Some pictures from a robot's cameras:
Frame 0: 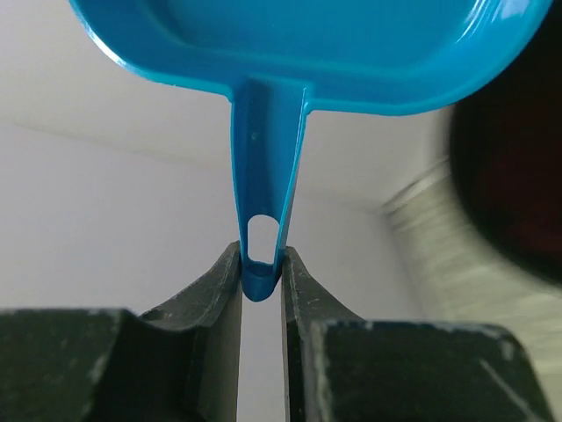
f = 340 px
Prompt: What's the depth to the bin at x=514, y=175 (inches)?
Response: 11.6

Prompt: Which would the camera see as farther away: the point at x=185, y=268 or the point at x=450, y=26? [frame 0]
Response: point at x=185, y=268

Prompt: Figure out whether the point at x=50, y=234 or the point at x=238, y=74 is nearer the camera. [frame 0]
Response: point at x=238, y=74

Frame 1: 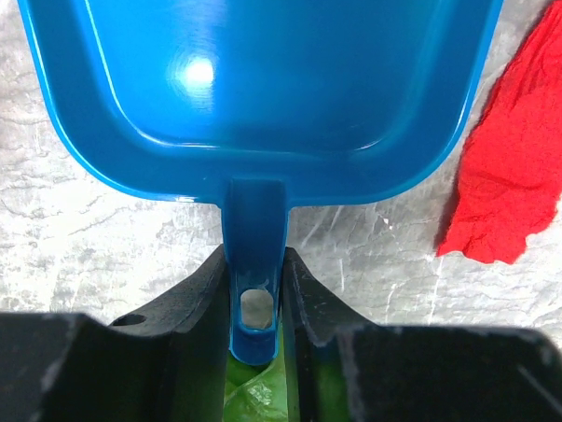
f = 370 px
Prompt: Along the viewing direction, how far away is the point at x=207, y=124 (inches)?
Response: 4.4

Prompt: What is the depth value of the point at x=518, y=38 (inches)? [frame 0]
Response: 3.2

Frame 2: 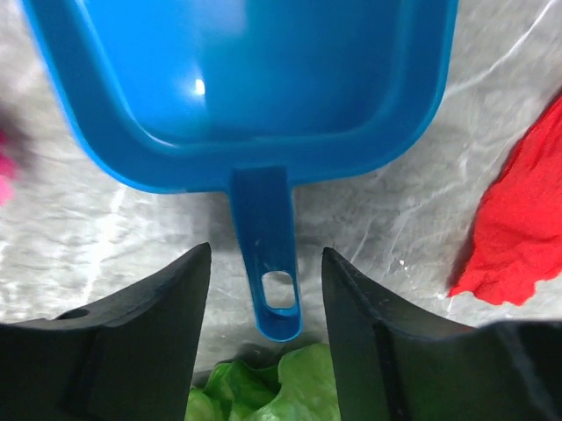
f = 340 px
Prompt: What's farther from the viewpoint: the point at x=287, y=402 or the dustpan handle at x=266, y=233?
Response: point at x=287, y=402

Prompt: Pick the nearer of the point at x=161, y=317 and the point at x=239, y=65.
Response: point at x=161, y=317

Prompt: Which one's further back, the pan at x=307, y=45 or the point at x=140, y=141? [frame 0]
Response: point at x=140, y=141

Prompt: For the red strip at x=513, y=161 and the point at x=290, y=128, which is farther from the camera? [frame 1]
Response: red strip at x=513, y=161

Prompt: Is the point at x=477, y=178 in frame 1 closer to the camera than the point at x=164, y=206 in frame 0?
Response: yes

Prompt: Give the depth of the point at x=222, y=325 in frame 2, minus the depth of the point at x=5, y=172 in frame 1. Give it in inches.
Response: 1.5

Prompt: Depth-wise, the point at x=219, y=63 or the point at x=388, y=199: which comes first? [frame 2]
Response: point at x=219, y=63

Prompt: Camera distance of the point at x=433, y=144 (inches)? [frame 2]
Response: 5.1

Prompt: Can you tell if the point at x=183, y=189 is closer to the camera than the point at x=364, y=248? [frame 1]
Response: yes

